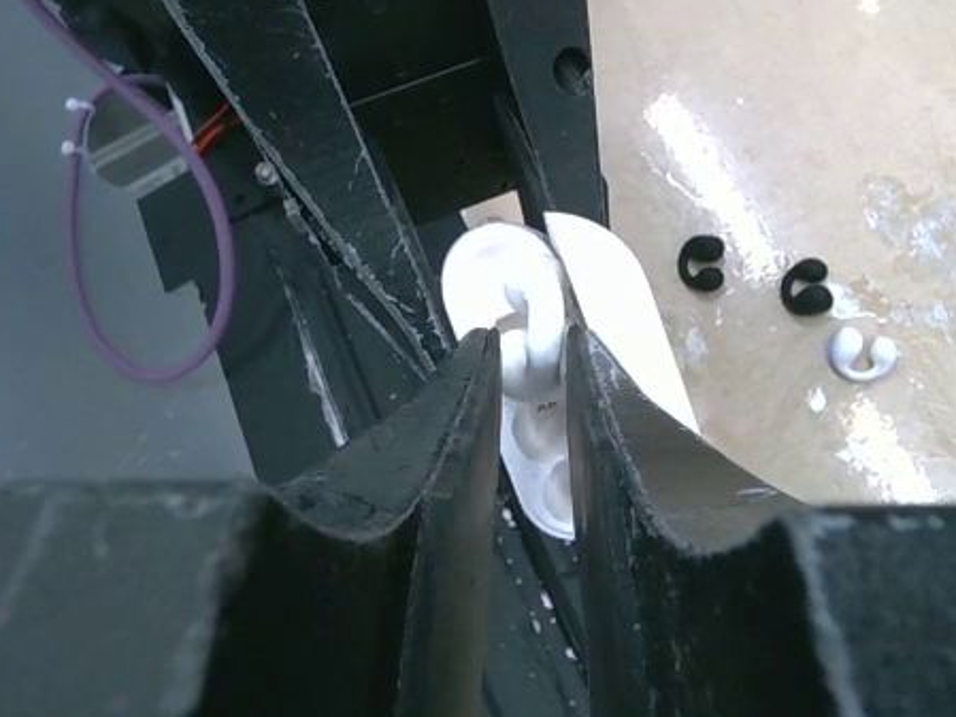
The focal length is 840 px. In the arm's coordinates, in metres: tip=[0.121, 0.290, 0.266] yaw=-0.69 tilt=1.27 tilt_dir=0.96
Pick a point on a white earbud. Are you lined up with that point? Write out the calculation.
White earbud: at (846, 347)
Where the gripper would land if lowered straight down: (663, 489)
Offset right in the image ≈ 0.085 m
Offset up in the image ≈ 0.059 m
Image right, in the arm's axes = (cos(yaw), sin(yaw)) = (cos(-0.69), sin(-0.69)) = (0.771, -0.637)
Image up, in the arm's axes = (-sin(yaw), cos(yaw)) = (0.637, 0.771)
Move = offset right * image right + offset up * image up = 0.085 * (0.771, -0.637) + 0.059 * (0.637, 0.771) = (0.103, -0.009) m
New position = tip + move = (0.121, 0.290) + (0.103, -0.009) = (0.224, 0.281) m
Distance to move = sqrt(0.103^2 + (-0.009)^2) = 0.103 m
Lined up (within 0.02 m)? 0.103 >= 0.02, so no
